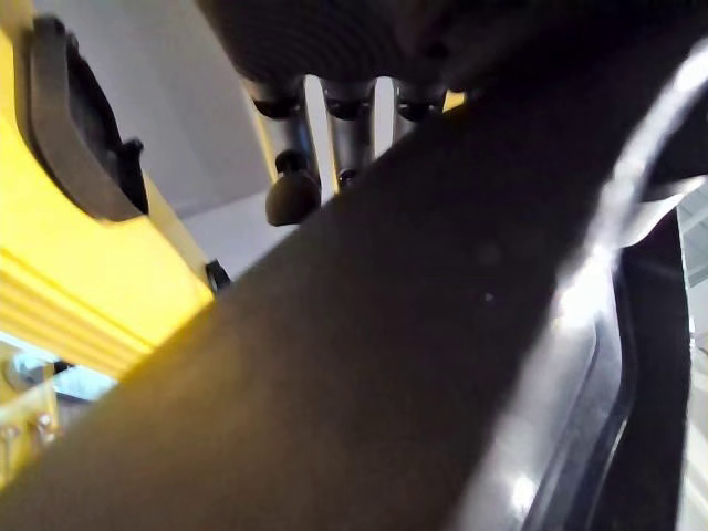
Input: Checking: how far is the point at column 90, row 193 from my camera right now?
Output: 11.7 inches
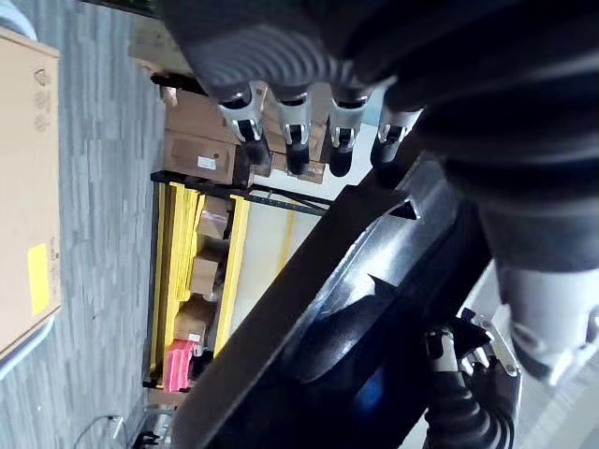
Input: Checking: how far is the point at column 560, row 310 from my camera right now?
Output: 3.4 inches
